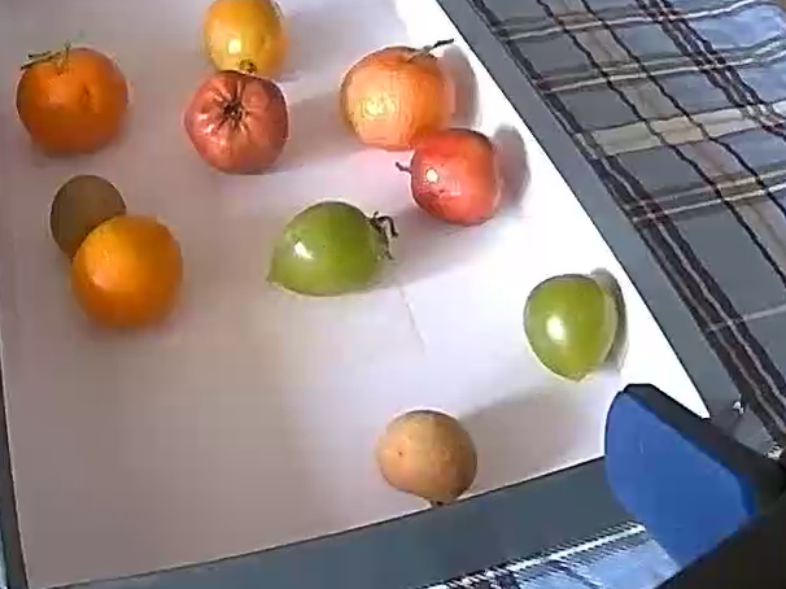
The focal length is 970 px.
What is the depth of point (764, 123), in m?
0.349
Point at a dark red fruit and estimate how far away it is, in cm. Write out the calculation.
Pixel: (235, 122)
Opposite edges: (183, 122), (288, 122)
Apparent size = 288 − 183 = 105 px
Physical size ≈ 3.3 cm
Depth = focal length × physical size ÷ apparent size = 970 × 3.3 ÷ 105 = 30.5 cm
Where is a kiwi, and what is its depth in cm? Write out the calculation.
Pixel: (79, 204)
Opposite edges: (51, 233), (112, 184)
Apparent size = √((112 − 51)² + (233 − 184)²) = 78 px
Physical size ≈ 2.4 cm
Depth = focal length × physical size ÷ apparent size = 970 × 2.4 ÷ 78 = 29.8 cm
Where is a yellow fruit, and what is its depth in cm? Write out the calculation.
Pixel: (245, 29)
Opposite edges: (203, 25), (285, 36)
Apparent size = √((285 − 203)² + (36 − 25)²) = 83 px
Physical size ≈ 3.1 cm
Depth = focal length × physical size ÷ apparent size = 970 × 3.1 ÷ 83 = 36.2 cm
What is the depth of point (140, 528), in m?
0.231
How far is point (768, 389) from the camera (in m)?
0.252
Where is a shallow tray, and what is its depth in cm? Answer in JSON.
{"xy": [304, 580], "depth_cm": 19.5}
